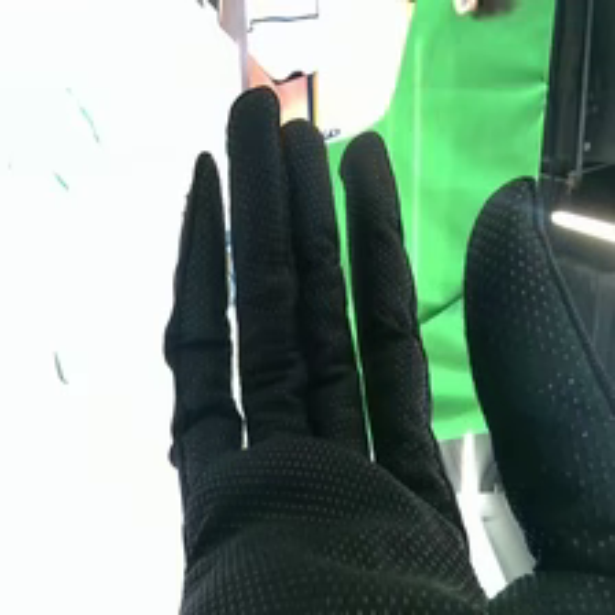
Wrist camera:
Of the pair the spot at x=577, y=253 and the spot at x=534, y=45, the one farther out is the spot at x=577, y=253.
Of the spot at x=281, y=512 and the spot at x=39, y=429, the one nearer the lens is the spot at x=281, y=512.
The nearer to the camera, of the spot at x=15, y=199 and the spot at x=437, y=237, is the spot at x=15, y=199.
A straight line from the spot at x=39, y=429 to the spot at x=534, y=45 would be 1563 mm long.
The camera's distance to the spot at x=544, y=50 comes out to 1193 mm.
Going straight from the spot at x=544, y=50 to the spot at x=15, y=199 covers 1576 mm.
